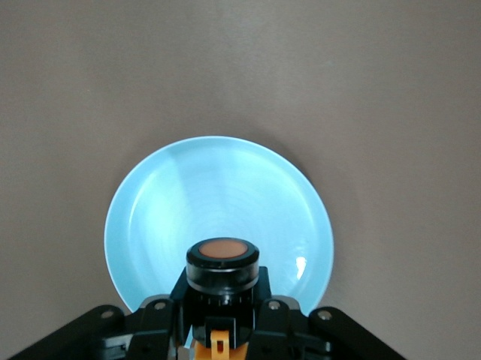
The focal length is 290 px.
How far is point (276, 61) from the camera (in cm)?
22.8
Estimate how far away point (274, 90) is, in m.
0.23
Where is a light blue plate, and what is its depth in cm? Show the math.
Position in the image: (203, 187)
Edge pixels: (106, 222), (330, 226)
Span in the image = √((330 - 106)² + (226 - 222)²) = 224 px
Physical span ≈ 18.1 cm
Depth = focal length · physical span / span in the image = 290 · 18.1 / 224 = 23.4 cm
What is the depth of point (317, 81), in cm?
22.9
